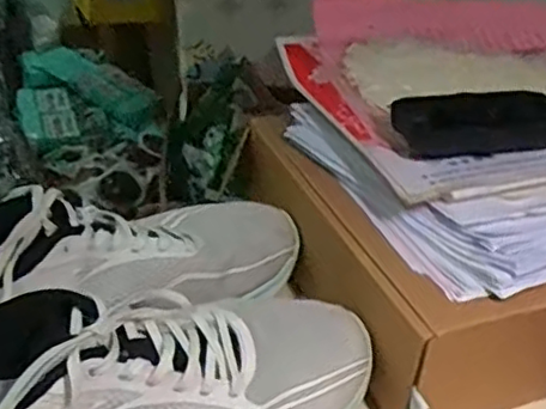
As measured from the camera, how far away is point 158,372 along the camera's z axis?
0.37 meters

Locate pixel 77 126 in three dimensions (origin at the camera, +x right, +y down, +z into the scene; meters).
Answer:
(-0.371, -0.148, 1.408)

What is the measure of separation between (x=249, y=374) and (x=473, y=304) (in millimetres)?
130

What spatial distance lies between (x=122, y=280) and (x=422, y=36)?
0.33 m

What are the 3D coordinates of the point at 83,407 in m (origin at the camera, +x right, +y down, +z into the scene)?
(-0.089, 0.095, 0.345)

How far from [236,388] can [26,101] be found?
3.840 ft

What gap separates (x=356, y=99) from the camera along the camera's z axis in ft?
1.82

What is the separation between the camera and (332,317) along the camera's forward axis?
1.450ft

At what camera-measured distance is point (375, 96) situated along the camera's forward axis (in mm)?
548

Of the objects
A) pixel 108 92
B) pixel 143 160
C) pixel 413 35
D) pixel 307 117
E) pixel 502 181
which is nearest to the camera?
pixel 502 181

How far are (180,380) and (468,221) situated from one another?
191mm

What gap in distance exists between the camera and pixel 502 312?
411 mm

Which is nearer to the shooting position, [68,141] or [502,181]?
[502,181]

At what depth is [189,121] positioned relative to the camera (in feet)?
2.94

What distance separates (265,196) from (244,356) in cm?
16.8

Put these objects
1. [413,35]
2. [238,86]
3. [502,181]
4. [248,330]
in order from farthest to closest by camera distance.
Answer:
1. [238,86]
2. [413,35]
3. [502,181]
4. [248,330]

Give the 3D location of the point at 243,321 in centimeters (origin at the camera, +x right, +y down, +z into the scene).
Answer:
(-1.7, 6.7, 42.7)

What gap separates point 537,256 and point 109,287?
9.90 inches

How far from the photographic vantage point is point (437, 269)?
43.5 centimetres

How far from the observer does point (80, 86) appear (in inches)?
57.75

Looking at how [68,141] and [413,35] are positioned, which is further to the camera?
[68,141]

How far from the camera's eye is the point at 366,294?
1.758ft

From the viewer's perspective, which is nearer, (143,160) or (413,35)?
(413,35)
